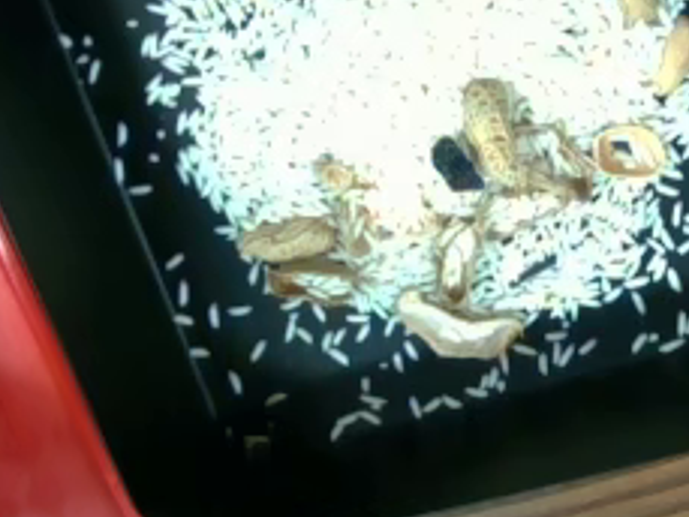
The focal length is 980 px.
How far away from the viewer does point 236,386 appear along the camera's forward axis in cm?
28.3

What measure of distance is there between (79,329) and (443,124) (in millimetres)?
104

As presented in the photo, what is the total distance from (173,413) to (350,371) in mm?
50

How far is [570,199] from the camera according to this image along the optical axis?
0.244 metres

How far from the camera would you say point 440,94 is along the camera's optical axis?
24.4 cm

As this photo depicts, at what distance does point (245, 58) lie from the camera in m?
0.256

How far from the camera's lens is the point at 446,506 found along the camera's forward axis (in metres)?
0.246

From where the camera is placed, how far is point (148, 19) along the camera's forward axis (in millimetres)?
260

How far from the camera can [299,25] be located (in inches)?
9.83

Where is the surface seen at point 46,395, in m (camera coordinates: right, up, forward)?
(-0.085, -0.040, 0.297)

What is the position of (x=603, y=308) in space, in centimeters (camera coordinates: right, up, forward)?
(6.9, -1.3, 25.2)

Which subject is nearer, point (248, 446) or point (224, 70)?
point (224, 70)

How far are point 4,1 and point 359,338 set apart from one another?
0.406 ft

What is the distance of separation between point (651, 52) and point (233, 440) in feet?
0.518

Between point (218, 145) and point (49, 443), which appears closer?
point (218, 145)

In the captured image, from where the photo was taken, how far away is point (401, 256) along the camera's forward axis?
258 millimetres

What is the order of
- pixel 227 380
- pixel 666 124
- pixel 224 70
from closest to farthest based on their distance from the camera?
1. pixel 666 124
2. pixel 224 70
3. pixel 227 380

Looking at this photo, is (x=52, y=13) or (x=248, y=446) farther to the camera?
(x=248, y=446)

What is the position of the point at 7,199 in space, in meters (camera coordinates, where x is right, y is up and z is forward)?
(-0.079, 0.014, 0.244)

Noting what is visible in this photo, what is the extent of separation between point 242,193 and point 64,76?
0.182 feet

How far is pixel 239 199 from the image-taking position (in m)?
0.266

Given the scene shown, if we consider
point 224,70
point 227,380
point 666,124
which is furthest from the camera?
point 227,380
